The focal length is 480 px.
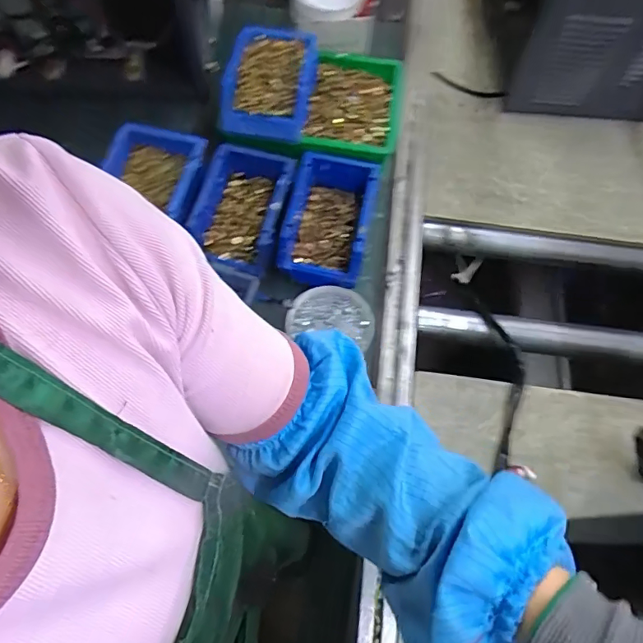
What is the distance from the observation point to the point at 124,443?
209 millimetres

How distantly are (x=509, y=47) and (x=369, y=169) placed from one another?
0.49 metres

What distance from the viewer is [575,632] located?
0.23 metres

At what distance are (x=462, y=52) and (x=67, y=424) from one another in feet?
3.22

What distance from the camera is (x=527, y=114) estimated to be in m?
0.81

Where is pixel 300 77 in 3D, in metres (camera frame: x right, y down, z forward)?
(-0.028, -0.327, 0.642)

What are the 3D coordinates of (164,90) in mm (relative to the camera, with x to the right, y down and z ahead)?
(-245, -360, 744)

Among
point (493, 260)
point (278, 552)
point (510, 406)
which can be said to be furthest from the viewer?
point (493, 260)

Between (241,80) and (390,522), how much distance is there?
56.6cm

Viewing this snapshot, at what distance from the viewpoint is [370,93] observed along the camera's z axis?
0.69 meters

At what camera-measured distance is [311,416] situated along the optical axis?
0.29 metres

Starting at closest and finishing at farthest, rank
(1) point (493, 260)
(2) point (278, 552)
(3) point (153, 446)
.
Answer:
(3) point (153, 446) < (2) point (278, 552) < (1) point (493, 260)

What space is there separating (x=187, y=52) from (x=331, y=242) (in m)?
0.35

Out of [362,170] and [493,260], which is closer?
[362,170]

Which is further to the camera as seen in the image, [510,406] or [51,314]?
[510,406]

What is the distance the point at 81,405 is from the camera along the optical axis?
0.645 feet

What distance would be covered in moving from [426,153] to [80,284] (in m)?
0.67

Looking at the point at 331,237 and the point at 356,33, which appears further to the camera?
the point at 356,33

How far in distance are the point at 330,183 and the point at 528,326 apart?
1.112ft

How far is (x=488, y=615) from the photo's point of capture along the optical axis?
241 millimetres

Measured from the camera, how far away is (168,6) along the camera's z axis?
2.098 feet

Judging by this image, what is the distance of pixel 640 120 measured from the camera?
31.75 inches

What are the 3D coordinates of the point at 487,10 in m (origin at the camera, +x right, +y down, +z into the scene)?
(0.316, -0.594, 0.913)
